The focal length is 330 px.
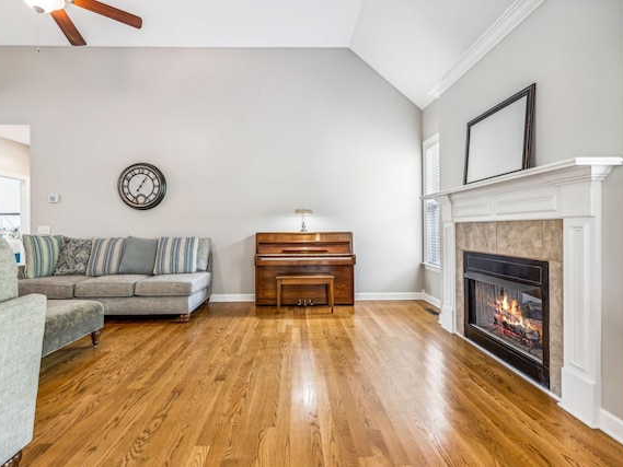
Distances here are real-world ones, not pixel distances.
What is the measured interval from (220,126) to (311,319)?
112 inches

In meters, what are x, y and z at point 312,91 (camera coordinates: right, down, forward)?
(0.01, -1.95, 4.47)

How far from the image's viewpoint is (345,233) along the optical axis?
4.15m

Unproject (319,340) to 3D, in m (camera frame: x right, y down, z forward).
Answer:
(0.07, 0.95, 2.88)

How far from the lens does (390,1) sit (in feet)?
10.7

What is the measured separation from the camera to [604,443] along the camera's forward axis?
1.52 metres

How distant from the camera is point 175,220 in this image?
14.4 ft

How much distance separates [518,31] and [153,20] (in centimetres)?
381

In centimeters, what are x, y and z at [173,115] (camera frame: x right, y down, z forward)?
(-188, -161, 439)

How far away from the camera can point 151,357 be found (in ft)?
8.23

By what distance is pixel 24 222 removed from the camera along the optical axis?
5493 mm

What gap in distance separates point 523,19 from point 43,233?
5.67 m

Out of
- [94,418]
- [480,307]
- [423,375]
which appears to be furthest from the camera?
[480,307]

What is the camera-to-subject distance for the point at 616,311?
1.59 metres

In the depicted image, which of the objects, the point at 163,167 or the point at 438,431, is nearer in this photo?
the point at 438,431

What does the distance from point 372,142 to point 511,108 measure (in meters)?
2.29

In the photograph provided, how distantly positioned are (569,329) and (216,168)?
402cm

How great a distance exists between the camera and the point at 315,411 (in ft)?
5.71

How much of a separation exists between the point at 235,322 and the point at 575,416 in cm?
279

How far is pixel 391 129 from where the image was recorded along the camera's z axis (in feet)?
14.8

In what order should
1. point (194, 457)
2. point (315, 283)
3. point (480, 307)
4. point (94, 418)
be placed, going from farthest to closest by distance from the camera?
point (315, 283), point (480, 307), point (94, 418), point (194, 457)

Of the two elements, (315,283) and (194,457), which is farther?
(315,283)

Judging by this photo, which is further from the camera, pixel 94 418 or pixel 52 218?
pixel 52 218
